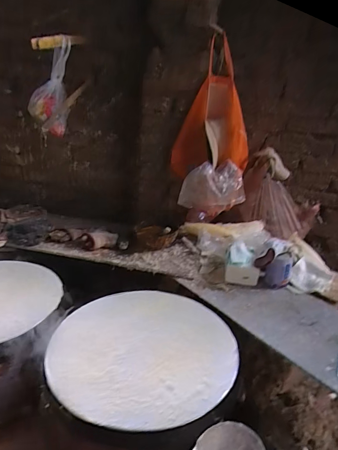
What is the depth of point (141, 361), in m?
0.683
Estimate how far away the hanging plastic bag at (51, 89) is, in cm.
115.2
